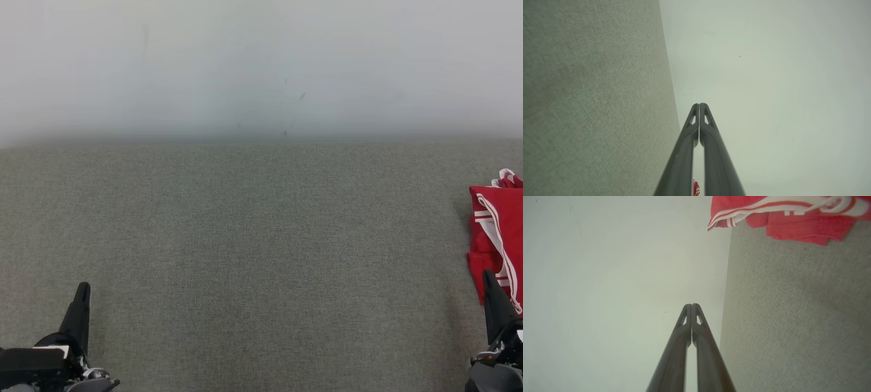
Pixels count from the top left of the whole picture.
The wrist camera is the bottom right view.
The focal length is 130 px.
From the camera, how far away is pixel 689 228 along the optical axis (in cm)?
44.4

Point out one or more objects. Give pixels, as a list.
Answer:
- garment (795, 227)
